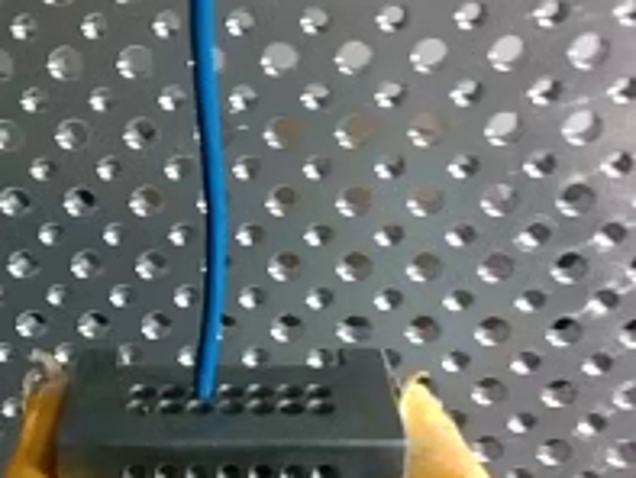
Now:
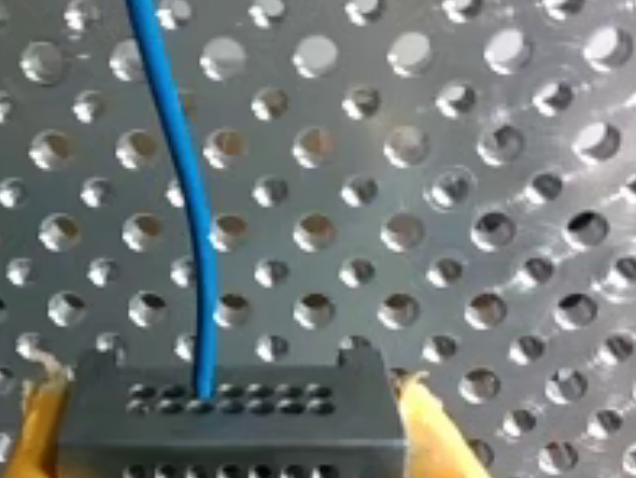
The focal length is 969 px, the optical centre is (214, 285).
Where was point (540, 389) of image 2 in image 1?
[606, 397]
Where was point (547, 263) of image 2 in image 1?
[611, 294]
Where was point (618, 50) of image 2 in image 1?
out of view
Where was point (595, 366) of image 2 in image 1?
out of view
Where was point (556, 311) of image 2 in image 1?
[619, 334]
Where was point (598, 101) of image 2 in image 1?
out of view
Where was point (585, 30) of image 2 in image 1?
out of view
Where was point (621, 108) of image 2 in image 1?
out of view
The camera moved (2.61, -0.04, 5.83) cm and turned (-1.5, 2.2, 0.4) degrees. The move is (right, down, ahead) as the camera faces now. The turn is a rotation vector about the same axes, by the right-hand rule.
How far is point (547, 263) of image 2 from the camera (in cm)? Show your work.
In image 1: (611, 294)
Lens distortion: small
Corrected for the turn = (611, 294) rotated by (1.5, -2.2, -0.4) degrees = (568, 266)
Shift in x = 568 − 547 = 21 px
Pixels from centre = 568 − 214 = 354 px
Depth = (focal length × move right − pixels from centre × move ahead) ÷ shift = (969 × 2.61 − 354 × 5.83) ÷ 21 = (2529.09 − 2063.82) ÷ 21 = 465.27 ÷ 21 = 22.2 cm
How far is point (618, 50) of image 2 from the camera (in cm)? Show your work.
In image 1: out of view, so can't triangulate
Depth ≈ 20.5 cm
